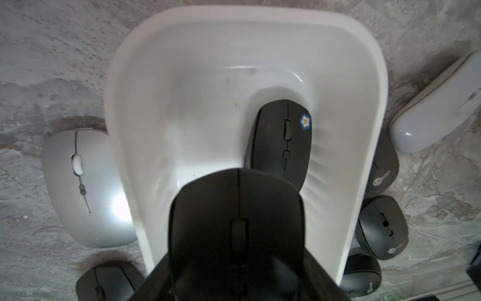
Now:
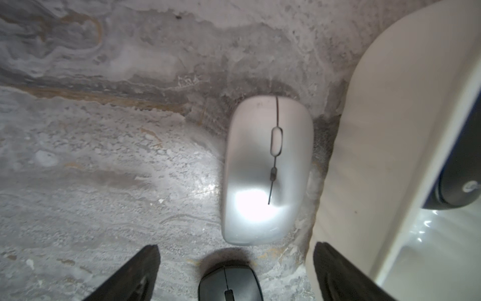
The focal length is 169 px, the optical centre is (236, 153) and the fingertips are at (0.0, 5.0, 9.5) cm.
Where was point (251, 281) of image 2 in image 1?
[121, 277]
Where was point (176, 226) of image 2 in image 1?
[48, 236]
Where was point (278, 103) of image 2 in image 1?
[76, 136]
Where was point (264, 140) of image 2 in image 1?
[68, 165]
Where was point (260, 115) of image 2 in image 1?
[60, 146]
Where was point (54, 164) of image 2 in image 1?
out of view
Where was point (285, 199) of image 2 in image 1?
[104, 207]
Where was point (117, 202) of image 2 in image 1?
out of view
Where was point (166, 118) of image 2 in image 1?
[4, 154]
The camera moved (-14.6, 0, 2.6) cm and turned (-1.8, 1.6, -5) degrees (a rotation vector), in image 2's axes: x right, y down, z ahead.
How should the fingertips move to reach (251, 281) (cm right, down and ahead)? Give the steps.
In image 1: (121, 277)
Lens distortion: small
Corrected for the turn = (121, 277) rotated by (1.8, -1.6, 5) degrees = (106, 261)
Shift in x = 106 - 251 = -145 px
Pixels from centre = 106 - 236 = -130 px
Depth = (focal length * move right - pixels from centre * move ahead) / shift = (169 * (-14.6) - (-130) * 2.6) / (-145) = (-2467.4 - (-338)) / (-145) = -2129.4 / (-145) = 14.7 cm
Right of the camera ≈ 1.3 cm
Down from the camera ≈ 10.4 cm
From the fingertips = (right, down, depth) - fingertips = (1.3, 10.4, 14.7) - (0.0, 5.0, 9.5) = (1.3, 5.4, 5.2) cm
Would closing now pinch that exact spot? no
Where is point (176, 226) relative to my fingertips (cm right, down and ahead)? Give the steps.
In image 1: (48, 236)
Lens distortion: small
Corrected for the turn = (48, 236) rotated by (1.8, -1.6, 5) degrees = (33, 215)
Shift in x = 33 - 176 = -143 px
Pixels from centre = 33 - 236 = -203 px
Depth = (focal length * move right - pixels from centre * move ahead) / shift = (169 * (-14.6) - (-203) * 2.6) / (-143) = (-2467.4 - (-527.8)) / (-143) = -1939.6 / (-143) = 13.6 cm
Right of the camera ≈ -4.8 cm
Down from the camera ≈ 5.5 cm
From the fingertips = (right, down, depth) - fingertips = (-4.8, 5.5, 13.6) - (0.0, 5.0, 9.5) = (-4.8, 0.5, 4.1) cm
Would closing now pinch that exact spot? no
